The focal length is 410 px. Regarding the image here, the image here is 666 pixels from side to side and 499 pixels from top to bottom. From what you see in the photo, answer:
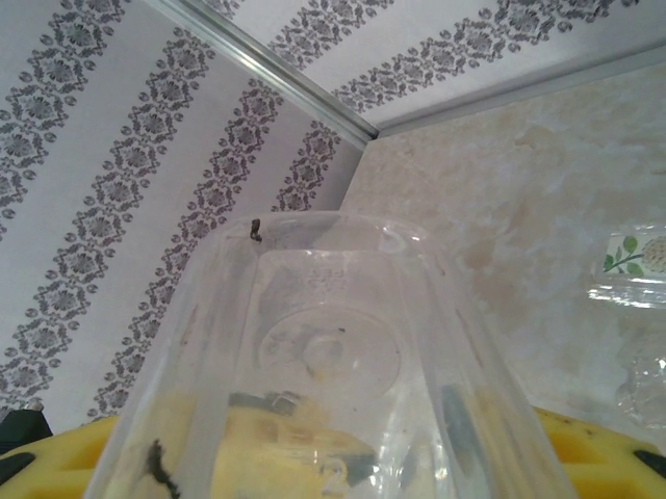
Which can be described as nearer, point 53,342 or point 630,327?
point 630,327

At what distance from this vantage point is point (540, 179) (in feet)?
1.36

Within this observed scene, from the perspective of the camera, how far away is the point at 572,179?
0.38m

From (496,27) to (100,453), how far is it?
1.729 ft

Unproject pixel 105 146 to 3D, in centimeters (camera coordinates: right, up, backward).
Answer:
(-34.1, 16.2, -60.8)

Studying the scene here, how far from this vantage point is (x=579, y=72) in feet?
1.43

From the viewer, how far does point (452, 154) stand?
54.9 cm

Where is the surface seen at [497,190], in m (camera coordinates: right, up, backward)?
(0.184, 0.071, -0.456)

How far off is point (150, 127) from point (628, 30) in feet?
2.03

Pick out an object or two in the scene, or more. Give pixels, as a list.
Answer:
- clear bottle (333, 364)

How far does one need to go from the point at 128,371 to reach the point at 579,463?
0.71 m

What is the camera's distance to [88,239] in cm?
60.8

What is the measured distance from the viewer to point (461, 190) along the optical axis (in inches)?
19.90

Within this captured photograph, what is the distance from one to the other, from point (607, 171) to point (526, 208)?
77mm

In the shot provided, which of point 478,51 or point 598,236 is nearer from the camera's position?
point 598,236

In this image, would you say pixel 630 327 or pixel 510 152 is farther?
pixel 510 152

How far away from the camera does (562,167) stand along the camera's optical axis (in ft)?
1.31

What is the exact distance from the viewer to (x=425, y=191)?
0.56 metres
